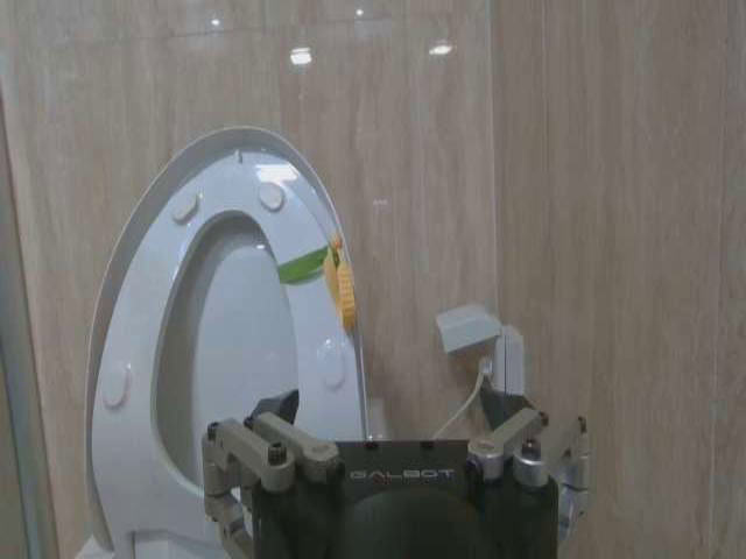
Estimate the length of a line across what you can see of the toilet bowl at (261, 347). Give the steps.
Actual size ≈ 38.1 cm
Opposite edges: (90, 339), (360, 352)
Apparent size = √((360 - 90)² + (352 - 339)²) = 270 px
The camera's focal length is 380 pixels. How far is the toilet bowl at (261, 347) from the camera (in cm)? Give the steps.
Depth = focal length · actual size / apparent size = 380 · 38.1 / 270 = 53.6 cm
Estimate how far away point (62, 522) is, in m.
0.847
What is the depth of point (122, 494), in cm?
50.9
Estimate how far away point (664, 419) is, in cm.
36.2
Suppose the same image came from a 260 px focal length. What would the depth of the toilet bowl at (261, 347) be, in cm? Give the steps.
Depth = focal length · actual size / apparent size = 260 · 38.1 / 270 = 36.7 cm
